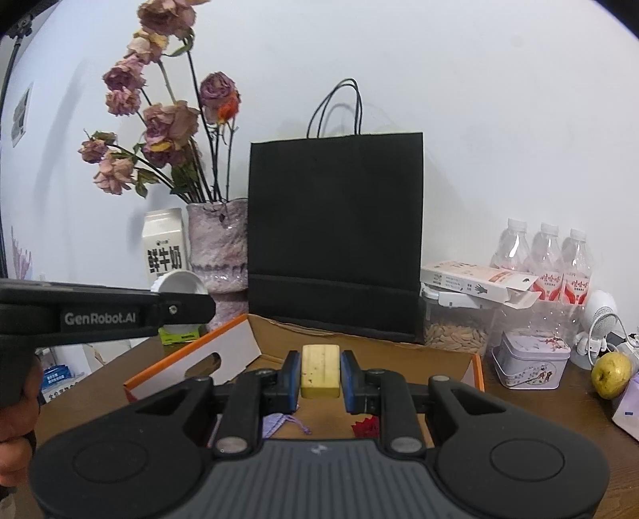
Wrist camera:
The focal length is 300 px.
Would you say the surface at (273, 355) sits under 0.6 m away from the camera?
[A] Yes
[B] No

A

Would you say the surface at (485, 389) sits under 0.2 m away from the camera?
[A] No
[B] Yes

A

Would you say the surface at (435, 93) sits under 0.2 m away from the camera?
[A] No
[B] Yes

A

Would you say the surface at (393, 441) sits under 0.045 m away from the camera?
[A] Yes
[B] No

B

